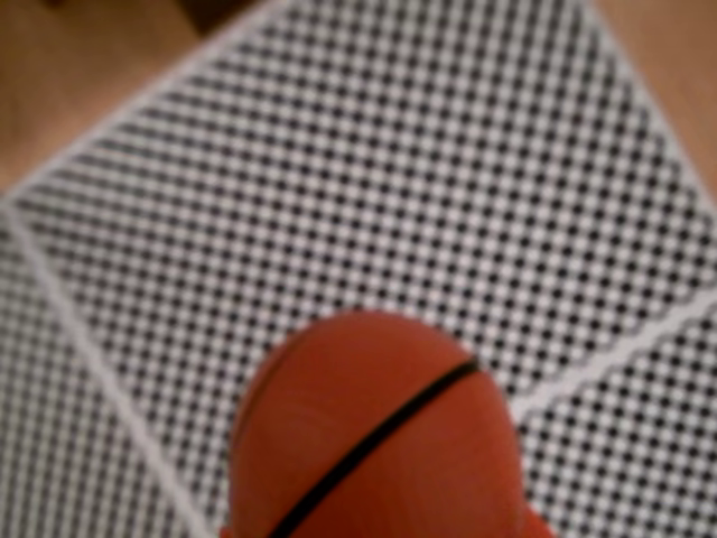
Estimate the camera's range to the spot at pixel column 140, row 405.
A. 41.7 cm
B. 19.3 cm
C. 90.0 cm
B
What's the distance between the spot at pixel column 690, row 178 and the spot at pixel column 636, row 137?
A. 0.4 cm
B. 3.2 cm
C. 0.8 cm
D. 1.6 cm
B
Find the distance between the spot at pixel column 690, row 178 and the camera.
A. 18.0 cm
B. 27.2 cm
A
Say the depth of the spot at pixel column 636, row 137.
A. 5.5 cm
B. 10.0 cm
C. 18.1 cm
C
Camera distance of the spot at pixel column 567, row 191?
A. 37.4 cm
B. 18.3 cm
B
